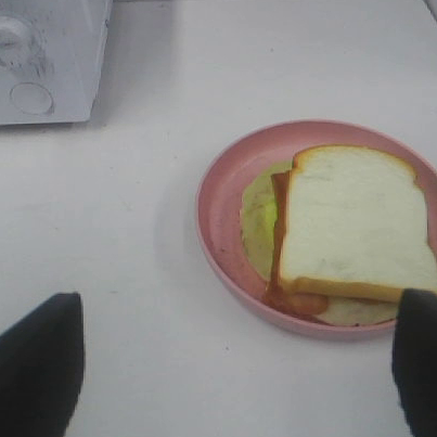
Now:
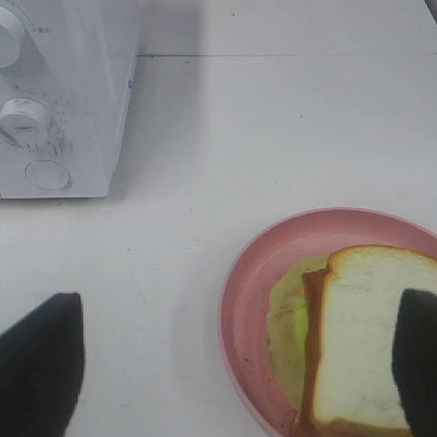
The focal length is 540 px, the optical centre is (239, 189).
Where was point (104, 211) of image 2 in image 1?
[87, 135]
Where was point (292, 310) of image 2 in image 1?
[262, 205]
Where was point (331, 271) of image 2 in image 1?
[296, 166]
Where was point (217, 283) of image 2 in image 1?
[194, 191]
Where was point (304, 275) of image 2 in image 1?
[272, 176]
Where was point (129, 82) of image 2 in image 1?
[106, 22]
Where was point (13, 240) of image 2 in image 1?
[2, 161]
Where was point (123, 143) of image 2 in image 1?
[102, 77]
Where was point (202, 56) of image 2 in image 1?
[175, 0]
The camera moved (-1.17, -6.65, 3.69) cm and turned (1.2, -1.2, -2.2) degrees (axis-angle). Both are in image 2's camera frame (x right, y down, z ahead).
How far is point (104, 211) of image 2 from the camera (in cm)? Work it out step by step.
In image 1: (87, 135)
Lens distortion: small
With the camera's turn undone = (87, 135) rotated by (-1.2, 1.2, 2.2) degrees = (101, 141)
Shift in y = 141 - 211 = -70 px
Pixels from centre = 141 - 189 = -48 px
Depth = (focal length * move down - pixels from centre * move ahead) / shift = (540 * (-6.65) - (-48) * 3.69) / (-70) = (-3591 - (-177.12)) / (-70) = -3413.88 / (-70) = 48.8 cm
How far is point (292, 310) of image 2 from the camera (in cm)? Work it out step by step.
In image 1: (262, 205)
Lens distortion: small
With the camera's turn undone = (262, 205) rotated by (-1.2, 1.2, 2.2) degrees = (273, 217)
Shift in y = 217 - 310 = -93 px
Pixels from centre = 217 - 189 = 28 px
Depth = (focal length * move down - pixels from centre * move ahead) / shift = (540 * (-6.65) - 28 * 3.69) / (-93) = (-3591 - 103.32) / (-93) = -3694.32 / (-93) = 39.7 cm
